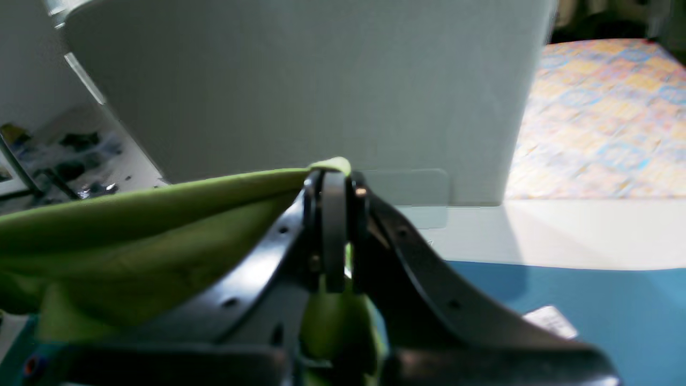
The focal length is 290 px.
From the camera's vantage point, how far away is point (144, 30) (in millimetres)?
456

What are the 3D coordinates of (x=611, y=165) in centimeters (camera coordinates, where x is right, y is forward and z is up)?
(54.6, 59.3, 5.8)

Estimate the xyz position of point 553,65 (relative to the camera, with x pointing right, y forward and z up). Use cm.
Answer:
(67.0, 93.1, 40.9)

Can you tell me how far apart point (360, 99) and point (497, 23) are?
21.4 centimetres

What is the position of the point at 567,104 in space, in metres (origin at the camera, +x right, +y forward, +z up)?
(0.588, 0.767, 0.235)

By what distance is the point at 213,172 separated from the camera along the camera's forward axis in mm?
647

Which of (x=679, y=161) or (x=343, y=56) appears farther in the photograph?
(x=679, y=161)

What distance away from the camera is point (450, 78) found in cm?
44.3

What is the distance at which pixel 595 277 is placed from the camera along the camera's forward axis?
446 millimetres

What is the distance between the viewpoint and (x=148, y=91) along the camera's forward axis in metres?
0.540

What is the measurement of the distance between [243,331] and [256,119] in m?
0.534

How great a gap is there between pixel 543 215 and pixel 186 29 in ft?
2.244

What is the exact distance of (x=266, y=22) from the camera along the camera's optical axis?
1.384 feet

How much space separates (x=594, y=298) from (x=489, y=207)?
0.221 m

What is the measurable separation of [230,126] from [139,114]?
0.620 ft

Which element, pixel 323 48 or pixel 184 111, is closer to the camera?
pixel 323 48

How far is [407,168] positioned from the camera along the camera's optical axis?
56.6cm

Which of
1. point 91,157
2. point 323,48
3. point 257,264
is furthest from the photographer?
point 91,157

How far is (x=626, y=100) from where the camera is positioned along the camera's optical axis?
2.396ft

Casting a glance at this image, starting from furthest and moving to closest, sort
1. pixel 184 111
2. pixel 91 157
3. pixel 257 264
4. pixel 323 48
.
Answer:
pixel 91 157
pixel 184 111
pixel 323 48
pixel 257 264

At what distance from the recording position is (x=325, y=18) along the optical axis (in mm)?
407

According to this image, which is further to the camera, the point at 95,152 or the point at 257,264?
the point at 95,152

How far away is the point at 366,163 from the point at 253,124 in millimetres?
227
